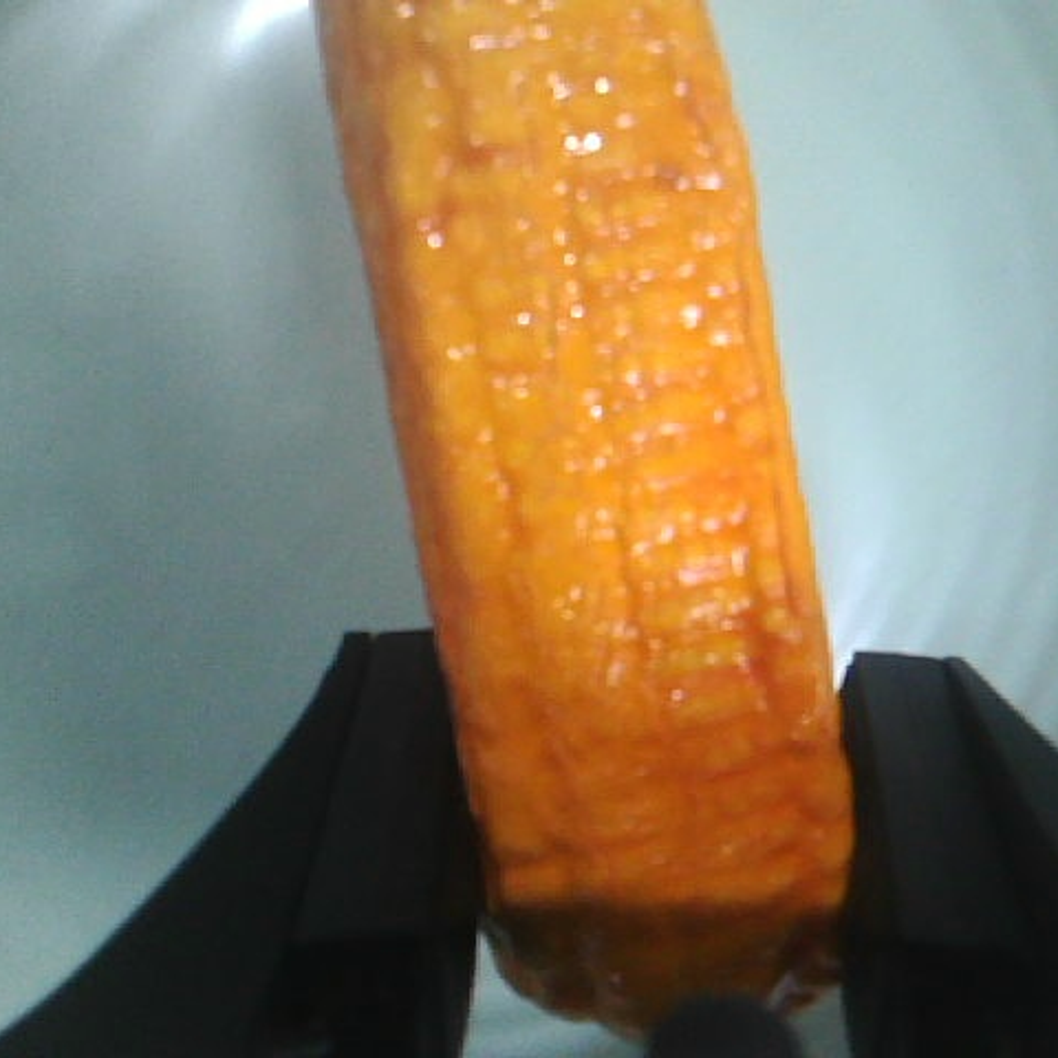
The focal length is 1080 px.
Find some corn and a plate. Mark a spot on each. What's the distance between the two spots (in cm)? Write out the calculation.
Corn: pixel (545, 166), depth: about 8.4 cm
Plate: pixel (1045, 241), depth: about 14.8 cm
Offset across the image: about 6.2 cm
Depth offset = 14.8 - 8.4 = 6.4 cm
Straight-line distance = sqrt(offset across the image^2 + depth offset^2) = sqrt(6.2^2 + 6.4^2) = 8.9 cm
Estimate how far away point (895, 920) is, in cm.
8.0
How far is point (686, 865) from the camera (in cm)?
8.8
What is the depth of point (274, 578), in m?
0.14
